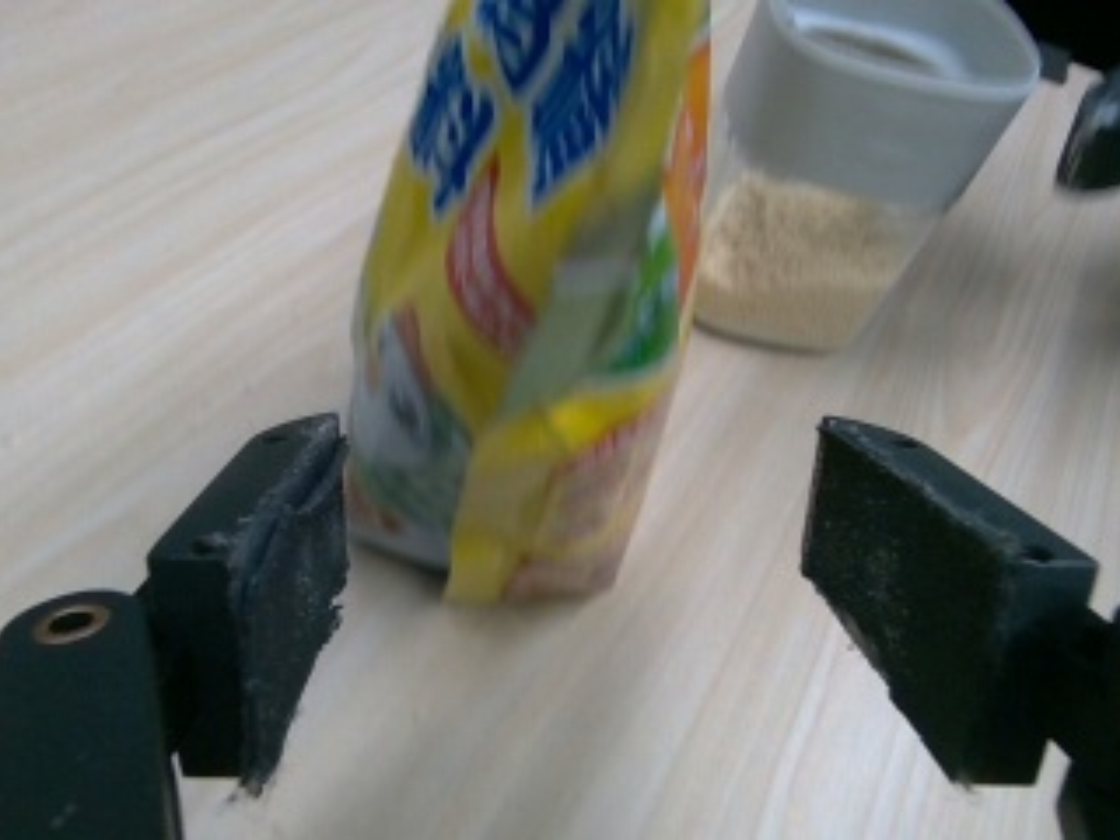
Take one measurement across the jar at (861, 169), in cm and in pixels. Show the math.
Real size ≈ 6.9 cm
Edges: (726, 150), (968, 185)
Apparent size = sqrt((968 - 726)^2 + (185 - 150)^2) = 245 px
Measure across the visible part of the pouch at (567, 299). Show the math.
Real size ≈ 6.2 cm
Edges: (363, 274), (686, 314)
Apparent size = sqrt((686 - 363)^2 + (314 - 274)^2) = 325 px
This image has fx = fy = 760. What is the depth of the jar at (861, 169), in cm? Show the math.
Depth = focal length * real size / apparent size = 760 * 6.9 / 245 = 21.4 cm
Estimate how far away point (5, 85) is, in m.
0.311
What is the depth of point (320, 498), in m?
0.088
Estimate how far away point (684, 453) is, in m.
0.239
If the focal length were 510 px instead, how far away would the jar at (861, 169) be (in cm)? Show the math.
Depth = focal length * real size / apparent size = 510 * 6.9 / 245 = 14.4 cm
